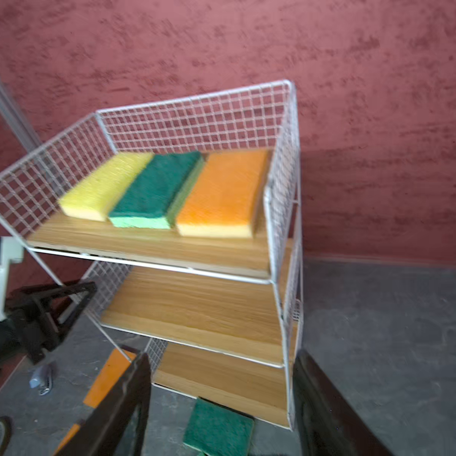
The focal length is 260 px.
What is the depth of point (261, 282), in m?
0.20
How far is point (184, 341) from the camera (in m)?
0.35
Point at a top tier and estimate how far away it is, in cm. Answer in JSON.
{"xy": [249, 117], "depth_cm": 51.8}
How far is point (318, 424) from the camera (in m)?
0.07
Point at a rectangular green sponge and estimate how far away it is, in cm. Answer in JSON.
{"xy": [218, 433], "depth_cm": 45.7}
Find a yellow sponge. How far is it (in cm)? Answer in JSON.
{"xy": [91, 198], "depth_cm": 29.5}
